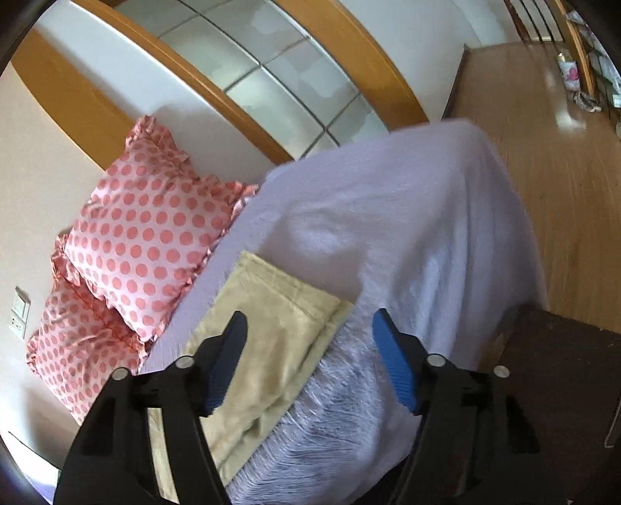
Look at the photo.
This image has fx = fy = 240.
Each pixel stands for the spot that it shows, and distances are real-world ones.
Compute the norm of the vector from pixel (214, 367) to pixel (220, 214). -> 17.9 inches.
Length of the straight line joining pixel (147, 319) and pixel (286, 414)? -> 17.3 inches.
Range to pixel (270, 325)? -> 7.3 inches.
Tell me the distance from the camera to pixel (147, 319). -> 16.1 inches.
